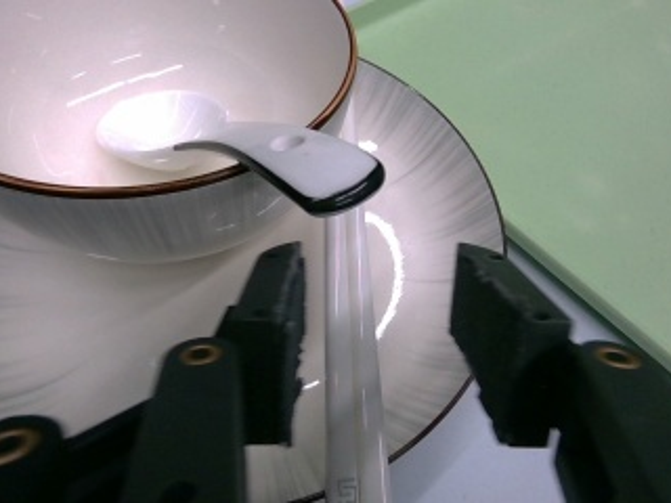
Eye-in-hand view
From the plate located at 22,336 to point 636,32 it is 35.9 cm.
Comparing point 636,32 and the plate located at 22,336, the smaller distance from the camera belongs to the plate located at 22,336.
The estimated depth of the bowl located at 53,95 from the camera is 14.8 cm.
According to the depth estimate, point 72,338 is 14.2 cm from the camera.
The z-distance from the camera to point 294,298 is 8.4 cm.
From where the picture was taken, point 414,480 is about 14.0 cm away.
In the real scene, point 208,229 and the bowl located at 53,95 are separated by 8.5 cm, point to point.
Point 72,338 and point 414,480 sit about 11.5 cm from each other.
